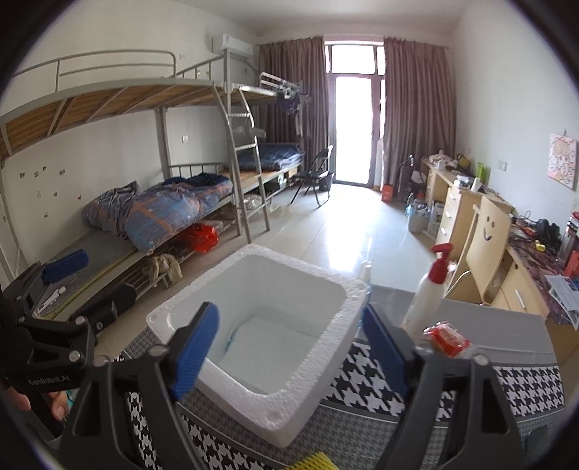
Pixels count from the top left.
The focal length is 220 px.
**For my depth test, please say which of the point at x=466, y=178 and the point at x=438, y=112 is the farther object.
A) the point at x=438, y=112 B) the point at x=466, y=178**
A) the point at x=438, y=112

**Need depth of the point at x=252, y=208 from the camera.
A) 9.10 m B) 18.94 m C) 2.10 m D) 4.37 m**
C) 2.10 m

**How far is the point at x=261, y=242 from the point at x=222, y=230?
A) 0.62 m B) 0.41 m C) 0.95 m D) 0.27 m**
B) 0.41 m

